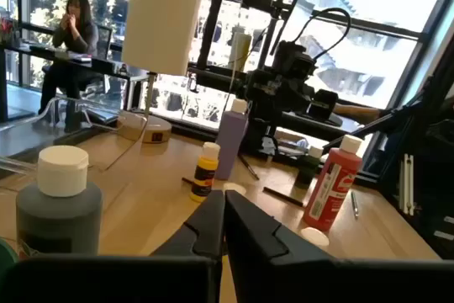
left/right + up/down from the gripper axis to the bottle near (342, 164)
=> You'd move 215 millimetres right and 103 millimetres down.
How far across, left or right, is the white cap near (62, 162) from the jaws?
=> Probably 96 millimetres left.
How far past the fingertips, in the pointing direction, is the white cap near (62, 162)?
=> Around 64 millimetres forward.
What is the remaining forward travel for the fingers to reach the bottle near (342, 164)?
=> Around 294 millimetres forward.
